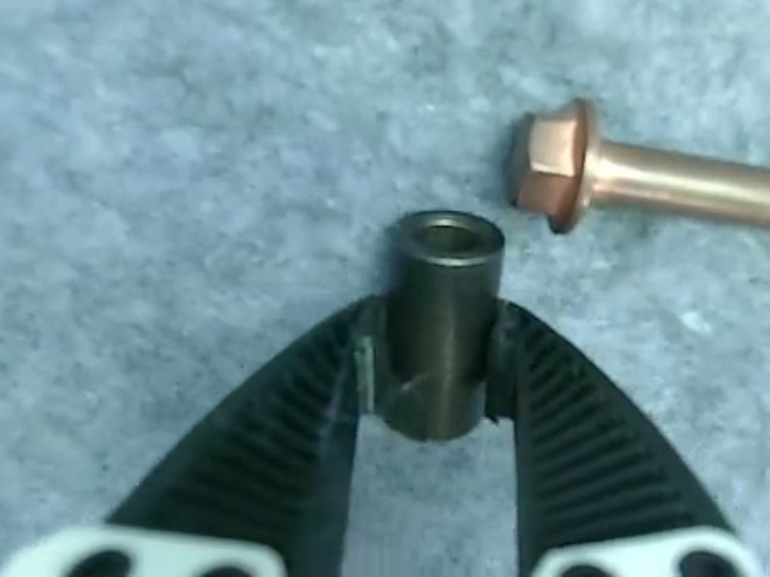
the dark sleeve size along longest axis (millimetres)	36
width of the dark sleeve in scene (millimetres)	16
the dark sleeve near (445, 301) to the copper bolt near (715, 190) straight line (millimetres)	43
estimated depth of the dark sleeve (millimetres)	107
